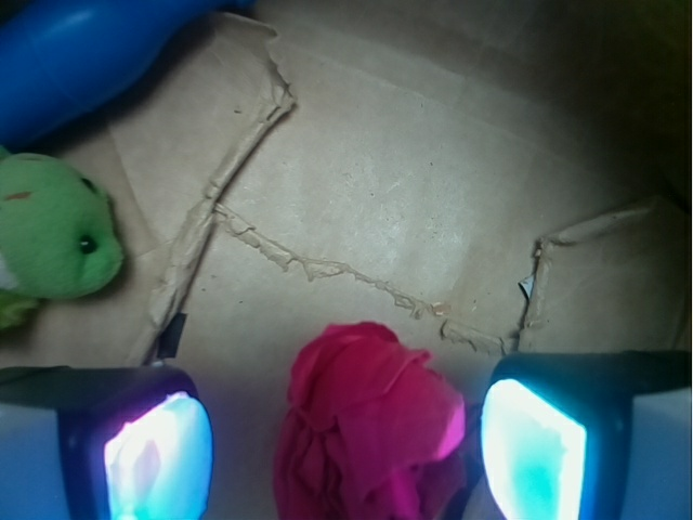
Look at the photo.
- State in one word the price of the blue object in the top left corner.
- Unknown
- Assess if the surface at (394, 119) is at a larger distance from the camera than the green frog near (49, 238). Format: JSON
- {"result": true}
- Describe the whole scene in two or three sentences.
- The camera looks down on a worn brown cardboard surface with torn, creased edges. A smooth blue object lies at the upper left, a green plush toy is at the left, and a crumpled bright pink item sits near the bottom centre. Two gripper fingers with brightly glowing pads come in from the lower corners.
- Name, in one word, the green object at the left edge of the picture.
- Plush
